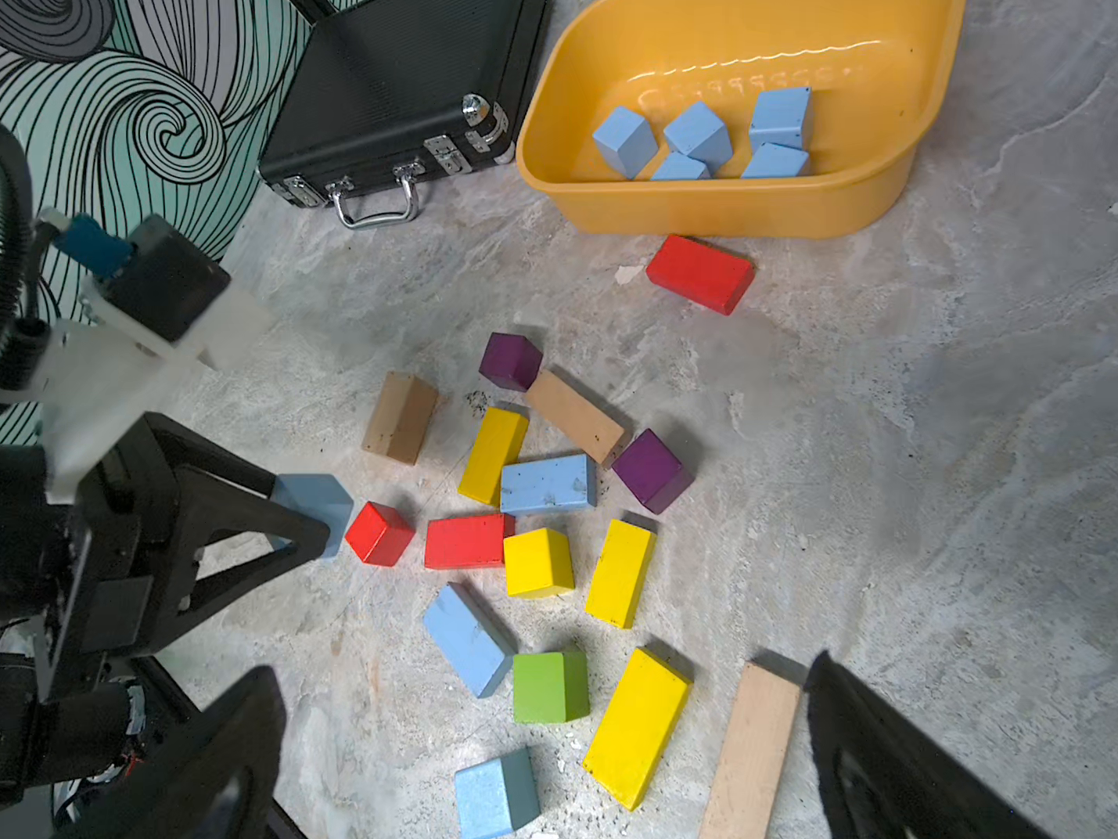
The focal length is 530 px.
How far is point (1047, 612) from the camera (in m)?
0.217
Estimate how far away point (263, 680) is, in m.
0.093
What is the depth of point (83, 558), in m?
0.169
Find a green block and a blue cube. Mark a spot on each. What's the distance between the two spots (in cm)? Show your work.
Green block: pixel (547, 675), depth ≈ 27.2 cm
Blue cube: pixel (495, 786), depth ≈ 26.6 cm
Gap in the image plane ≈ 5.6 cm
Depth gap = 27.2 - 26.6 = 0.6 cm
Straight-line distance = sqrt(gap in the image plane^2 + depth gap^2) = sqrt(5.6^2 + 0.6^2) = 5.6 cm
